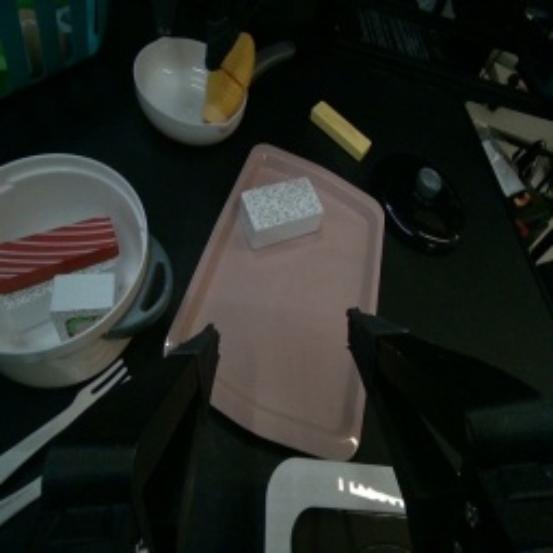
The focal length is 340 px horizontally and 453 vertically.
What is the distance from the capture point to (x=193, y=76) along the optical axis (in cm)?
38.5

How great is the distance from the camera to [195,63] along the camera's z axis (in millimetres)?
385
